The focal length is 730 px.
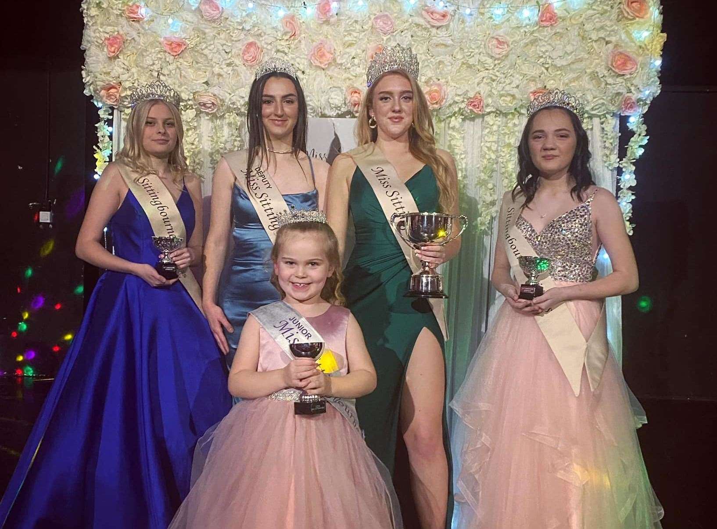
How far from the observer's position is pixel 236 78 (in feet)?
10.4

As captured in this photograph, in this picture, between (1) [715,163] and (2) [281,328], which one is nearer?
(2) [281,328]

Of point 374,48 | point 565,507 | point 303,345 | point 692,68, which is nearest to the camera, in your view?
point 303,345

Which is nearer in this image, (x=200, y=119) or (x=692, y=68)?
(x=200, y=119)

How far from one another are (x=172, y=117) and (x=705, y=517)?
2.55 meters

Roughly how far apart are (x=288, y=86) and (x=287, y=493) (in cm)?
141

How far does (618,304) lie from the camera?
304 centimetres

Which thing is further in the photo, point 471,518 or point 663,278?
point 663,278

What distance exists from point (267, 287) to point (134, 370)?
53 cm

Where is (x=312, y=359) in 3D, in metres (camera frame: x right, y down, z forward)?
(-0.12, 0.24, 1.86)

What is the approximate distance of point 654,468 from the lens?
358cm

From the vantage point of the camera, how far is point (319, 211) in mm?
2498

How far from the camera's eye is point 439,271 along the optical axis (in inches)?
126

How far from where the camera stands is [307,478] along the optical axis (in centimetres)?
188

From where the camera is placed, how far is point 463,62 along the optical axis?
3133mm

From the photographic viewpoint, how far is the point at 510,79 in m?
3.08

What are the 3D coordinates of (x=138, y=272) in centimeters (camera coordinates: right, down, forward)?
(-75, 3, 249)

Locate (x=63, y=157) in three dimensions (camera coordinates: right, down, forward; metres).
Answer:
(-2.13, -0.77, 5.28)

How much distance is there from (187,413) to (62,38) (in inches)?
126

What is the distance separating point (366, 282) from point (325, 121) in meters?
1.07

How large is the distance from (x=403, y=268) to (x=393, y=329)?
21cm

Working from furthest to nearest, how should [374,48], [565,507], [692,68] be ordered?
[692,68], [374,48], [565,507]

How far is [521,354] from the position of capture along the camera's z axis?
2389mm
